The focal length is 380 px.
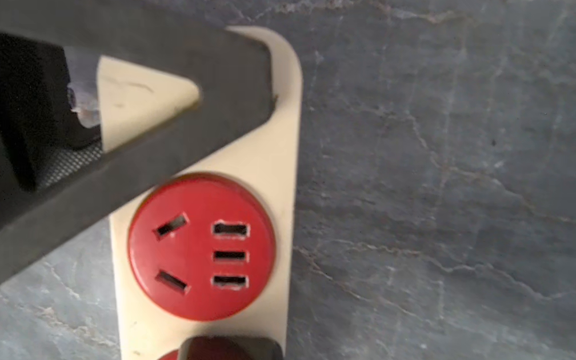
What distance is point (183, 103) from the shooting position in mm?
80

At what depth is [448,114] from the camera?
0.453 feet

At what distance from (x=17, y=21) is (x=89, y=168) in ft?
0.088

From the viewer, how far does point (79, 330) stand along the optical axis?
0.178m

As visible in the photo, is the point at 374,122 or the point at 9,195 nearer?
the point at 9,195

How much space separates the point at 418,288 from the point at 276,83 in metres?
0.093

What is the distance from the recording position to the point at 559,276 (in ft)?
0.445

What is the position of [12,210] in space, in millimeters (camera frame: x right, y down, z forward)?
(-56, 5, 69)

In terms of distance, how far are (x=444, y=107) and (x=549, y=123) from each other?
0.029 metres

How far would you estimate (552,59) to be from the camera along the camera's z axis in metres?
0.132

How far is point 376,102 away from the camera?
0.142 metres

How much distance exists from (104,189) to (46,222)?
13mm

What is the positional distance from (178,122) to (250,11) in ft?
0.282

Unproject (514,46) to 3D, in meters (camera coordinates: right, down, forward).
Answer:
(0.066, -0.036, 0.134)

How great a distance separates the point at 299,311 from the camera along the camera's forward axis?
15.2 centimetres

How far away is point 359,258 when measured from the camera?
0.147 meters

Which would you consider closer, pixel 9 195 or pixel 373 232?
pixel 9 195

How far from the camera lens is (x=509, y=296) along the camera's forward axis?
0.454 ft

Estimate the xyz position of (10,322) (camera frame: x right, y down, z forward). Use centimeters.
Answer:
(-15.7, 7.5, 18.9)
